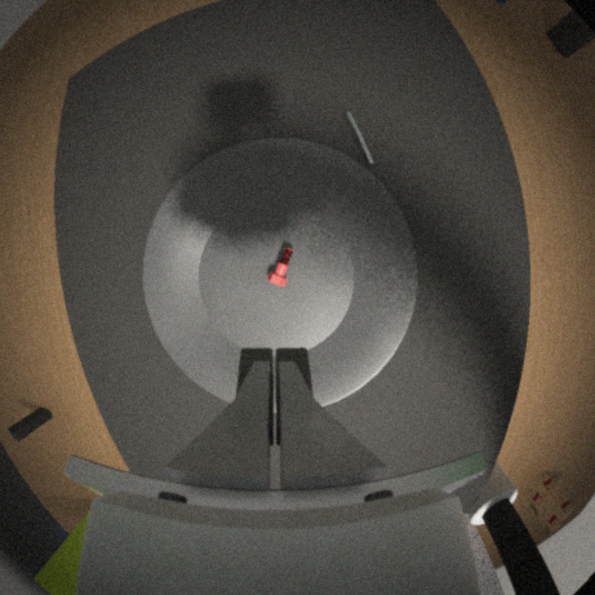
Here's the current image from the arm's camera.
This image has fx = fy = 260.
Operator: how about the bolt at pixel x=282, y=269, is it farther than 100 mm from the camera
Reply YES or NO.
Robot: YES
Operator: The plate at pixel x=247, y=242 from the spot at pixel x=9, y=320, distance?
Robot: 2159 mm
Operator: Could you estimate how far the plate at pixel x=247, y=242 is from the camera?
Robot: 193 mm
Operator: Distance of the spot at pixel x=56, y=371 from the lens?
Robot: 1006 mm
